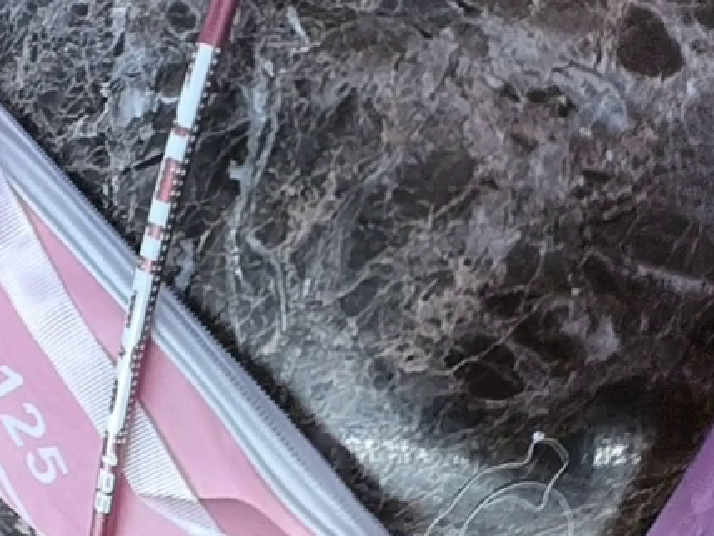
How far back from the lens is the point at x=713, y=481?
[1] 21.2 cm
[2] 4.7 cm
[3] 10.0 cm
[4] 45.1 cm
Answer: 3
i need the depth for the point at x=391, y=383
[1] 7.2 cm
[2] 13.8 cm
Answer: 2
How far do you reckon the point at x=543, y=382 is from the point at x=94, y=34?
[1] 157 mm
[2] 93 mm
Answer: 1
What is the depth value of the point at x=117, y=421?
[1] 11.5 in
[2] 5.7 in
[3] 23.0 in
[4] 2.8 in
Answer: 2
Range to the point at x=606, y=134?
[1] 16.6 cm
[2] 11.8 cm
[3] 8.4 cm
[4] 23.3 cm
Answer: 2
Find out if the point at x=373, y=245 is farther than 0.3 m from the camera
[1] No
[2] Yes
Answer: 1
